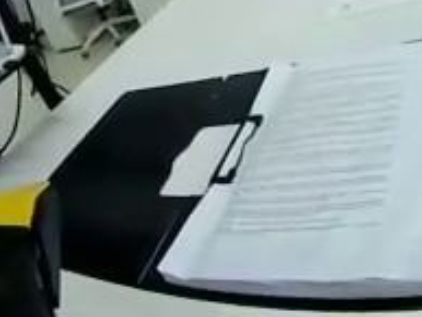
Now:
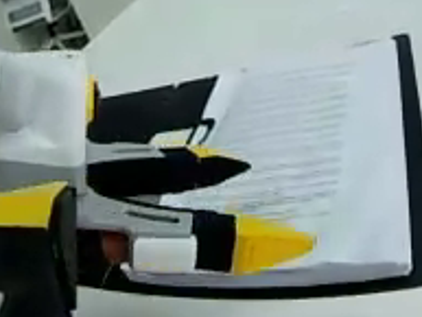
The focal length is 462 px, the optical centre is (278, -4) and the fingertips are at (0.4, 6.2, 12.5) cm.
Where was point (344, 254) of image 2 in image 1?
[390, 268]
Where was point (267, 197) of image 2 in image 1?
[314, 203]
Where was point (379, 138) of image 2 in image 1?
out of view
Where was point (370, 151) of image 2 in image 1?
[421, 158]
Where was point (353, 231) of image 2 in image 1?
[401, 244]
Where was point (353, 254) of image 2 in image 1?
[399, 269]
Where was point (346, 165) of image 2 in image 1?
[396, 171]
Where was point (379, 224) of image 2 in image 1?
out of view
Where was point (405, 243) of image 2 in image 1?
out of view
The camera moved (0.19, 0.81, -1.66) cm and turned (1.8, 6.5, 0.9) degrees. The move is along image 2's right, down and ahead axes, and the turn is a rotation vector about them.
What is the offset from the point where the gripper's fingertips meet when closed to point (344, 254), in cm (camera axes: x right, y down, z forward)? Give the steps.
Match in image 1: (390, 268)
Lens distortion: too large to triangulate
Estimated depth ~ 25.7 cm
Right of the camera ~ 4.1 cm
Down from the camera ~ 16.3 cm
From the fingertips = (right, down, depth) - fingertips = (4.1, 16.3, 25.7) - (0.4, 6.2, 12.5) = (3.7, 10.1, 13.2) cm
Between the fingers? no
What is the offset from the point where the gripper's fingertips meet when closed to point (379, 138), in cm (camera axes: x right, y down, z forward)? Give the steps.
Match in image 1: out of view, so can't triangulate
Estimated depth ~ 35.8 cm
Right of the camera ~ 8.2 cm
Down from the camera ~ 11.6 cm
From the fingertips = (right, down, depth) - fingertips = (8.2, 11.6, 35.8) - (0.4, 6.2, 12.5) = (7.8, 5.4, 23.3) cm
Between the fingers? no
